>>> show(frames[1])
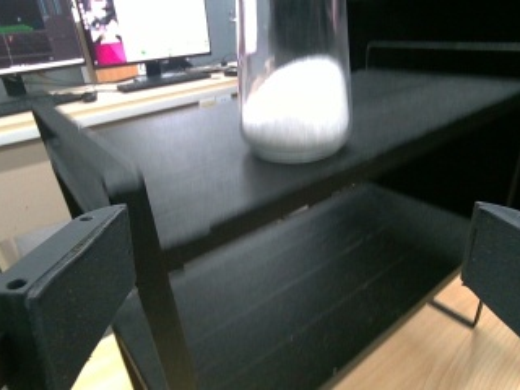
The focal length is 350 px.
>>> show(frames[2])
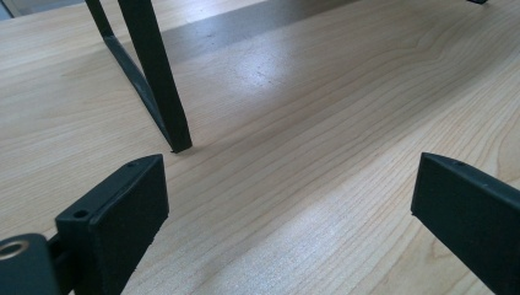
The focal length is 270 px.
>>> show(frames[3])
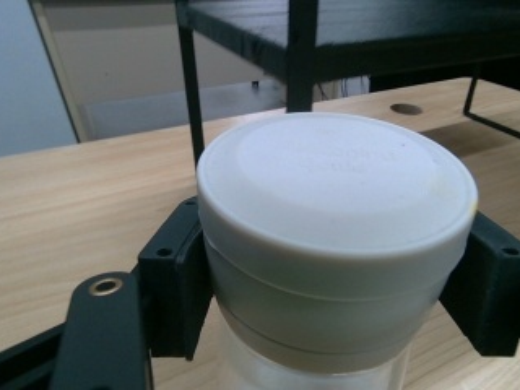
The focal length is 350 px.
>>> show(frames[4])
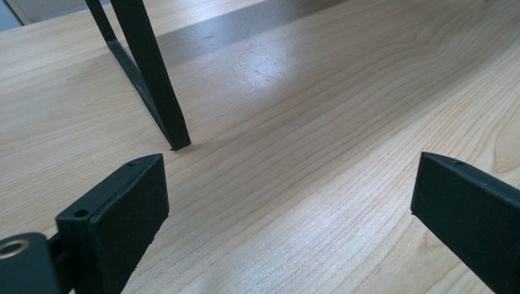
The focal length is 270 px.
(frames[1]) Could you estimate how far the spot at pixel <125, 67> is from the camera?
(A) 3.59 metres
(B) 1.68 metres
(B) 1.68 metres
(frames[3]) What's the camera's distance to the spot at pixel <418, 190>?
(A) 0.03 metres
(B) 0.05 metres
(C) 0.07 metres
(C) 0.07 metres
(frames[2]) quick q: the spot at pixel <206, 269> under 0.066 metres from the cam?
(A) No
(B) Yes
(A) No
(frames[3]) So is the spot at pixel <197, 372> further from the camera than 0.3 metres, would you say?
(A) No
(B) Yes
(A) No
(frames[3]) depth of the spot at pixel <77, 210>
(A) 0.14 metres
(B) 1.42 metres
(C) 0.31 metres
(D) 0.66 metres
(C) 0.31 metres
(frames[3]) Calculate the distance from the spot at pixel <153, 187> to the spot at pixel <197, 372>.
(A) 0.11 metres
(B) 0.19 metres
(B) 0.19 metres
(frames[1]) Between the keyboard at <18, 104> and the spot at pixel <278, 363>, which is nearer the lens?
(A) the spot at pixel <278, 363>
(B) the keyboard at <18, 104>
(A) the spot at pixel <278, 363>
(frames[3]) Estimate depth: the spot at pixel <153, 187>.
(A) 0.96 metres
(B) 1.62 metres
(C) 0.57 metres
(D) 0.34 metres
(D) 0.34 metres
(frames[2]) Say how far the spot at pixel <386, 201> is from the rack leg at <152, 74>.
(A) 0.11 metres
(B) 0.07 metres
(A) 0.11 metres
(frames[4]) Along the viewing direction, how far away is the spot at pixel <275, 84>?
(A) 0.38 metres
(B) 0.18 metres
(B) 0.18 metres
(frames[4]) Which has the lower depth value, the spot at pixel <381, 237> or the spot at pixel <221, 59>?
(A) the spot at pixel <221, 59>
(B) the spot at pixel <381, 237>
(B) the spot at pixel <381, 237>
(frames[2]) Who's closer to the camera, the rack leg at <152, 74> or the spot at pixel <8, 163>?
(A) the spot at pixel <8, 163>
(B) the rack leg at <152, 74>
(B) the rack leg at <152, 74>
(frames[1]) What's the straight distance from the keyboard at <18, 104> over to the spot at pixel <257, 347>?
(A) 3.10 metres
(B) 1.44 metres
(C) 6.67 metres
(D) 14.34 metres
(B) 1.44 metres
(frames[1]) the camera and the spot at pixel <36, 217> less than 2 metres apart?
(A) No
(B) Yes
(B) Yes
